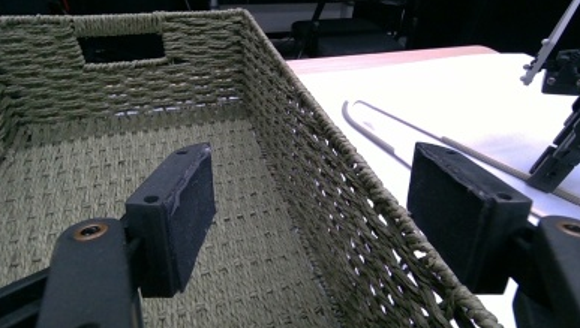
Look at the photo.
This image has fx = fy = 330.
Give me the range from the camera to the basket located at (297,135). (in m)

Approximately 0.252 m

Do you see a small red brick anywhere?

No

depth from camera for the spot at (430,5)
(in m)

Approximately 1.565 m

How far off is the spot at (480,202) from whoever took this picture in m?

Approximately 0.075 m

